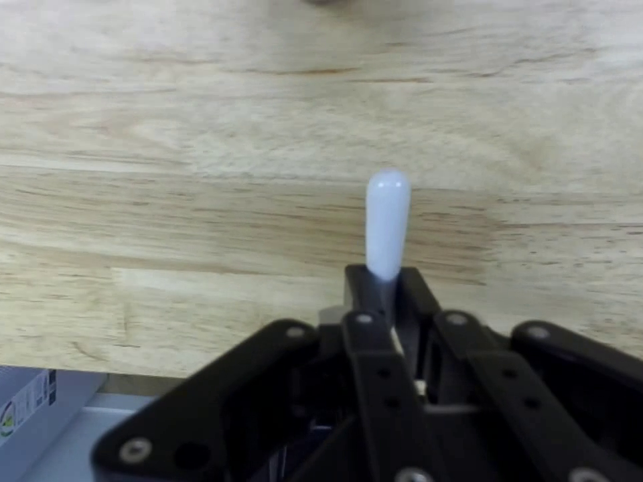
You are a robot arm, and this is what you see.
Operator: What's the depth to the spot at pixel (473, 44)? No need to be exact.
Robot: 0.23 m
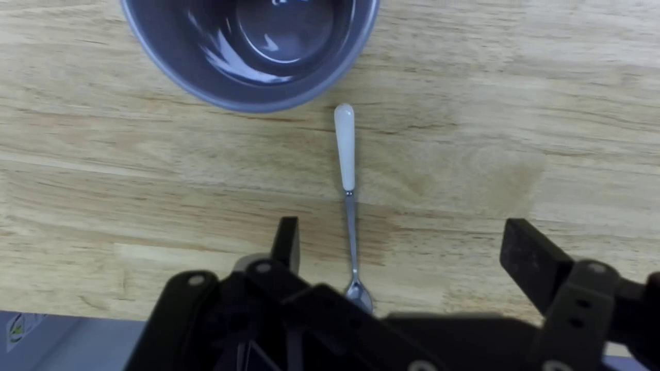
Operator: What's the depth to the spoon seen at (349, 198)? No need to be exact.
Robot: 0.27 m
